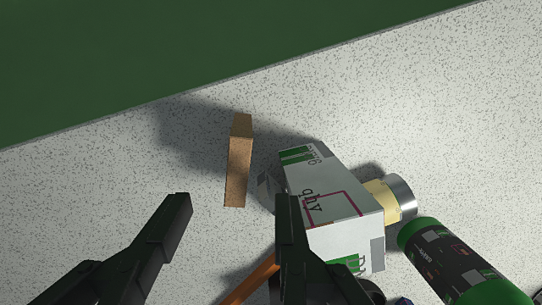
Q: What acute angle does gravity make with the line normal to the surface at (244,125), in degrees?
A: ~90°
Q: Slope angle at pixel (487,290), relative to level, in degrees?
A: ~90°
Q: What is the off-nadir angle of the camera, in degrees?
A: ~23°
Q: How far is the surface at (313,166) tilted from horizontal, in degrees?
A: ~90°
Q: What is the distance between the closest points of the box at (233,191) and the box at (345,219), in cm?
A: ~2.9 centimeters
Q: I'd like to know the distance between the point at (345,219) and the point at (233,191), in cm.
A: ~7.3 centimeters
